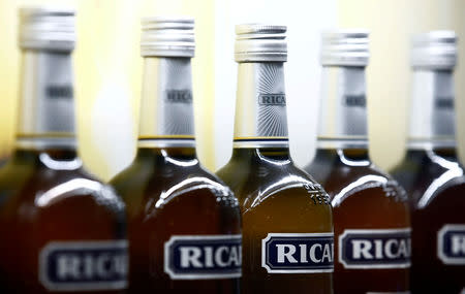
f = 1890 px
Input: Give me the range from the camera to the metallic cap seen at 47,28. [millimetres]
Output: Estimated at 1050 millimetres.
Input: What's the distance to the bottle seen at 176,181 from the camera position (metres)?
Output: I'd estimate 1.136 metres.
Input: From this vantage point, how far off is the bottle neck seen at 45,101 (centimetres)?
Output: That's 105.2 centimetres.
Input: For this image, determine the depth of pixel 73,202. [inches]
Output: 41.0 inches from the camera.
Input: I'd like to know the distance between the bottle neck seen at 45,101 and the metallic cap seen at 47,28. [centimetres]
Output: The distance is about 4.1 centimetres.
